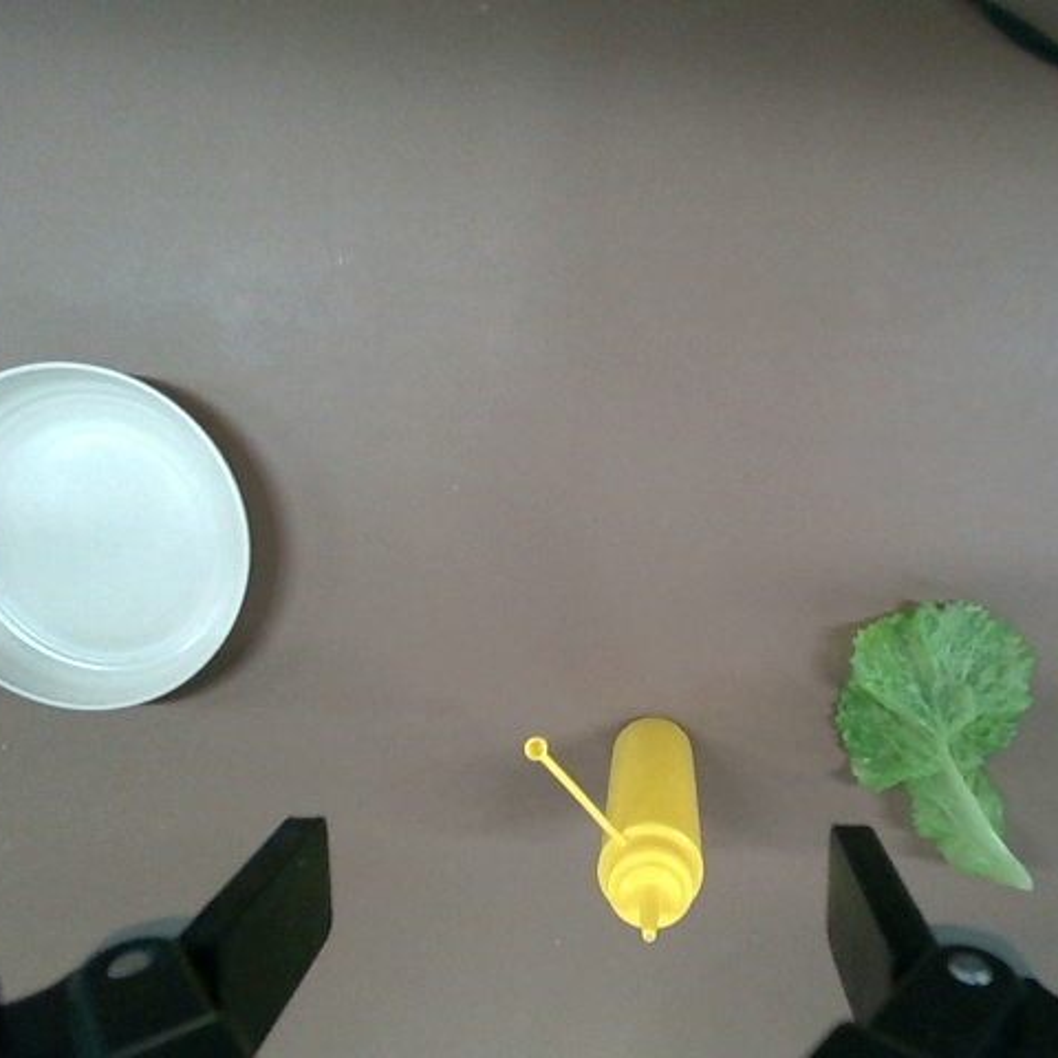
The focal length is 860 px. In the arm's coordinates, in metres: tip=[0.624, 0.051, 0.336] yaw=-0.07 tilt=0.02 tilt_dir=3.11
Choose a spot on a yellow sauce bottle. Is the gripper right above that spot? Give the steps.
Yellow sauce bottle: at (649, 860)
Where the gripper would land: (631, 567)
Offset right in the picture ≈ 0.009 m
Offset up in the picture ≈ -0.107 m
Picture right, in the arm's axes = (cos(yaw), sin(yaw)) = (cos(-0.07), sin(-0.07)) = (0.998, -0.070)
Picture up, in the arm's axes = (-sin(yaw), cos(yaw)) = (0.070, 0.998)
Move = offset right × picture right + offset up × picture up = 0.009 × (0.998, -0.070) + (-0.107) × (0.070, 0.998) = (0.001, -0.107) m
New position = tip + move = (0.624, 0.051) + (0.001, -0.107) = (0.625, -0.056) m
Length of the move = √(0.001² + (-0.107)²) = 0.107 m
Lined up (within 0.02 m)? 0.107 ≥ 0.02, so no
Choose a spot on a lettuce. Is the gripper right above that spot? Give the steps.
Lettuce: at (933, 699)
Where the gripper would land: (631, 567)
Offset right in the picture ≈ 0.173 m
Offset up in the picture ≈ -0.075 m
Picture right, in the arm's axes = (cos(yaw), sin(yaw)) = (cos(-0.07), sin(-0.07)) = (0.998, -0.070)
Picture up, in the arm's axes = (-sin(yaw), cos(yaw)) = (0.070, 0.998)
Move = offset right × picture right + offset up × picture up = 0.173 × (0.998, -0.070) + (-0.075) × (0.070, 0.998) = (0.167, -0.087) m
New position = tip + move = (0.624, 0.051) + (0.167, -0.087) = (0.791, -0.036) m
Length of the move = √(0.167² + (-0.087)²) = 0.188 m
Lined up (within 0.02 m)? 0.188 ≥ 0.02, so no
